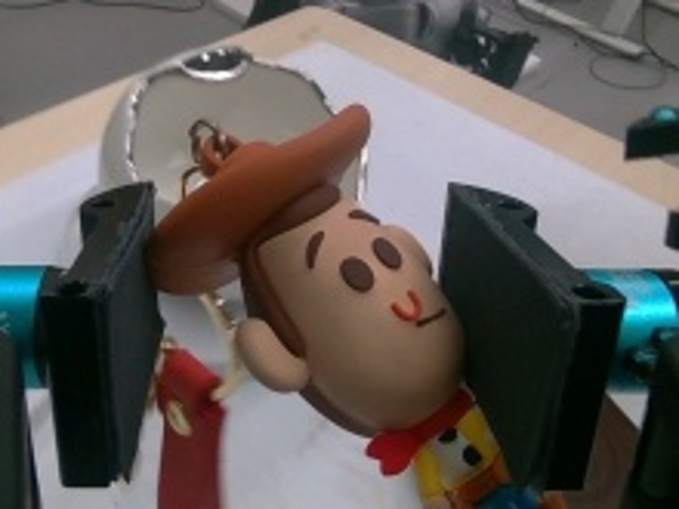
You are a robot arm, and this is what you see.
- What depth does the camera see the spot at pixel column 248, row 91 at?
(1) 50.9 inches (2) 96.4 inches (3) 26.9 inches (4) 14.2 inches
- 4
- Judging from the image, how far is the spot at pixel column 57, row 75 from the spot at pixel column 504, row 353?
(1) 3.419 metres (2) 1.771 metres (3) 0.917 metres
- 2
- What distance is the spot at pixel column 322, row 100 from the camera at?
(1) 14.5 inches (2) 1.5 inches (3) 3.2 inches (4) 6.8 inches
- 1
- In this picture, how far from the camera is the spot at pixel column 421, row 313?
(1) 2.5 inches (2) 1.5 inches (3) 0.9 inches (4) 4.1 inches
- 4
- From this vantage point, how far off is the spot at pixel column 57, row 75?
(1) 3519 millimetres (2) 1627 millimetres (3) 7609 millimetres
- 2
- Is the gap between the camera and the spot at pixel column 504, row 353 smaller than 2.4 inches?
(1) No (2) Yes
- 1
